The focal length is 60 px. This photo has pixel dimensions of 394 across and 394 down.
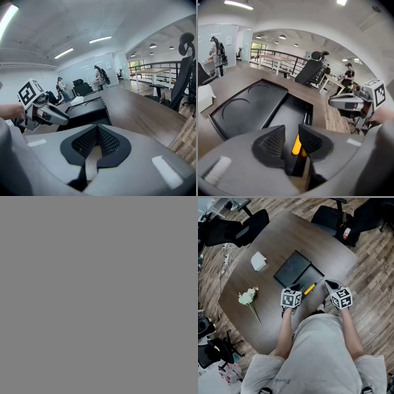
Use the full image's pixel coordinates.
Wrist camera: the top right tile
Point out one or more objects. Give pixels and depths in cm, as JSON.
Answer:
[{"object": "container", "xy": [254, 107], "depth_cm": 12.9}, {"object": "yellow handle", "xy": [297, 144], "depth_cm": 14.5}]

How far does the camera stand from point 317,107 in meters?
0.334

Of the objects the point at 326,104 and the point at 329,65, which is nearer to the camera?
the point at 326,104

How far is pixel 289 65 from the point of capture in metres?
2.253

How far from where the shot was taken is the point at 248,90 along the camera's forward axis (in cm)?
15.8

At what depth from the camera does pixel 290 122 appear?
20.6 centimetres

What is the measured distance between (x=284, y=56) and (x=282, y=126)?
11.546ft

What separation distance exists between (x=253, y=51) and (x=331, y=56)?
16.698 feet

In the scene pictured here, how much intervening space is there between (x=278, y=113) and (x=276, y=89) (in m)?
0.094

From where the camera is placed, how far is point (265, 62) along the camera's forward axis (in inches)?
115.18

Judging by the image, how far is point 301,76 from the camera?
34.06 inches

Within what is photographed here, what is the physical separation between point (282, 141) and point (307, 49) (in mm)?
4429

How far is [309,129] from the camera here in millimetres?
89

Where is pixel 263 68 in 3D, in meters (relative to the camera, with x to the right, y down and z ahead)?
(-1.730, -1.608, 2.585)

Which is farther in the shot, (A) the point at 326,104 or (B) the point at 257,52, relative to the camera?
(B) the point at 257,52

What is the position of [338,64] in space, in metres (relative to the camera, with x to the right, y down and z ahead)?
(2.860, -2.146, 3.061)

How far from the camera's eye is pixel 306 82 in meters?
0.708

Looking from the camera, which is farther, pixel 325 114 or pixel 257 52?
pixel 257 52
